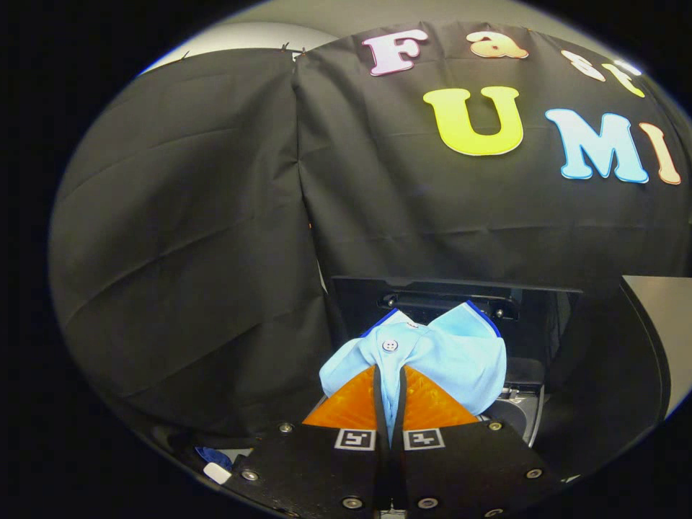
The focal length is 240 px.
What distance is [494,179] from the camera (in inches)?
23.61

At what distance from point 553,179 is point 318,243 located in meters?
0.848

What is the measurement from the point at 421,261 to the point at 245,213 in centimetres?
61.8

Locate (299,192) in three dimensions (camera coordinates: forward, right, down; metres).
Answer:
(0.787, -0.170, -0.264)

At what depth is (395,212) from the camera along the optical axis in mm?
768

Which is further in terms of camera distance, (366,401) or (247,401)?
(247,401)

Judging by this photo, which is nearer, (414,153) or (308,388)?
(414,153)

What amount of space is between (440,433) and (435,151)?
2.627ft

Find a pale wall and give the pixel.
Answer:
(251, 35)

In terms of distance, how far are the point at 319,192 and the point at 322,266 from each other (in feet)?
1.012

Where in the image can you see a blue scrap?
[213,456]

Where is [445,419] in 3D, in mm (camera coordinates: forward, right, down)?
(70, 37, 77)

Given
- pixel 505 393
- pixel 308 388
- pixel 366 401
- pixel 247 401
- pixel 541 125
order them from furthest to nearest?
pixel 308 388 > pixel 247 401 > pixel 541 125 > pixel 505 393 > pixel 366 401

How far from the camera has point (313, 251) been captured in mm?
834

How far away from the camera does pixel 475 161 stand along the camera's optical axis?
1.992 ft

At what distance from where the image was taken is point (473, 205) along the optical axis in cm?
65.8

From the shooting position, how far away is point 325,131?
0.727m

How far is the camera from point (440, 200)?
2.299 ft

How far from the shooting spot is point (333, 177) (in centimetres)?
77.5
